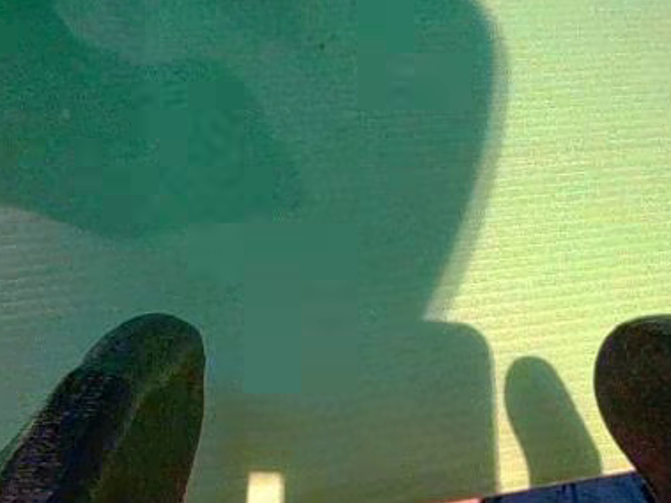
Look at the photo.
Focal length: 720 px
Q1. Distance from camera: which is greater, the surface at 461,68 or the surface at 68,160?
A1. The surface at 461,68.

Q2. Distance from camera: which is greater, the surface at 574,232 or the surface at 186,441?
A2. The surface at 574,232.

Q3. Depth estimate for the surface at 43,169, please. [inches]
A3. 6.8 inches.

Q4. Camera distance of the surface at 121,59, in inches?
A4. 7.4 inches.

